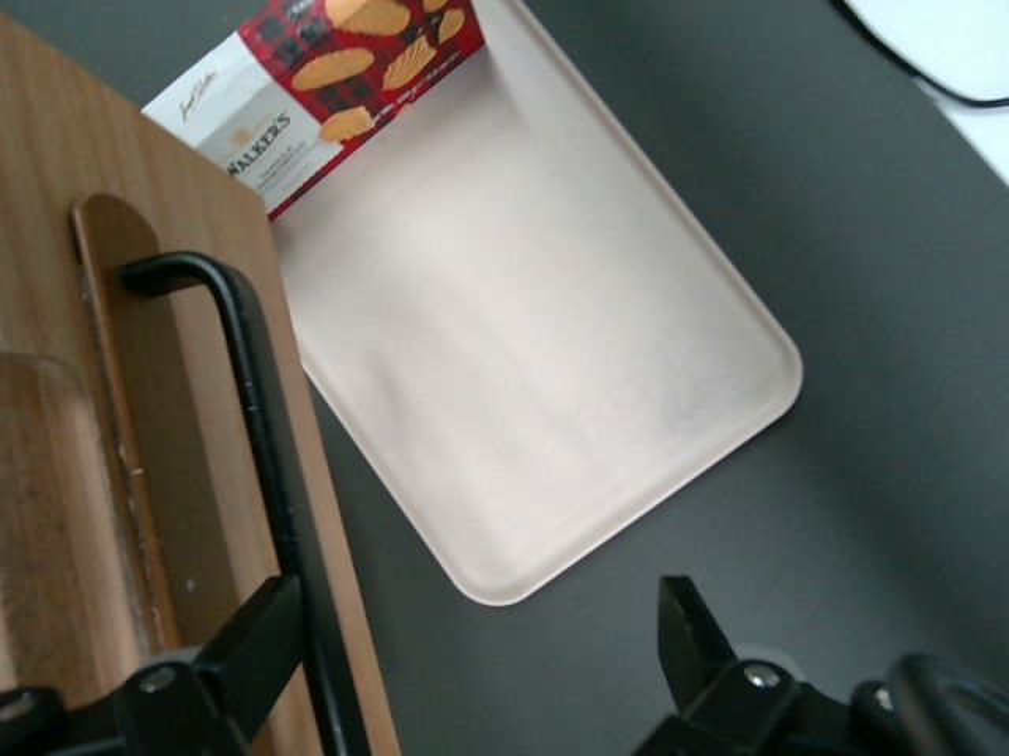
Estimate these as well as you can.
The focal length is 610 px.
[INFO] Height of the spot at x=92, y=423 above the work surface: 278 millimetres
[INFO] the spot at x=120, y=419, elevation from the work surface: 271 millimetres
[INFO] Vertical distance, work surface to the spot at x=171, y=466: 261 millimetres
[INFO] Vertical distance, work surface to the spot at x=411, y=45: 49 millimetres
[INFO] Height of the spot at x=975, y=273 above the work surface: 0 millimetres
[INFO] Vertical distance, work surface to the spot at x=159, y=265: 256 millimetres
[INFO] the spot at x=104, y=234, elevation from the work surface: 259 millimetres
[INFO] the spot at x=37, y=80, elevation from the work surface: 264 millimetres
